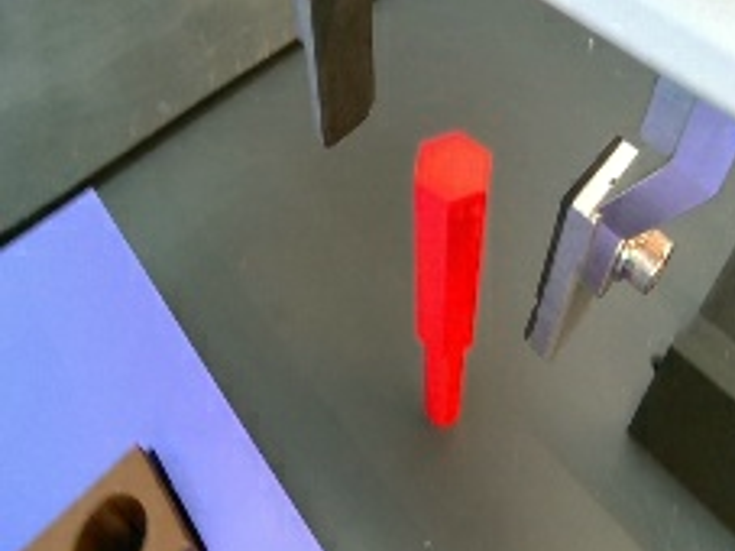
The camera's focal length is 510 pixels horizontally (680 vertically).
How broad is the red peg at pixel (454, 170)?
about 0.7in
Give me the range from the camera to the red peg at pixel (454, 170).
about 5.4in
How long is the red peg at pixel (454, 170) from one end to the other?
about 3.8in
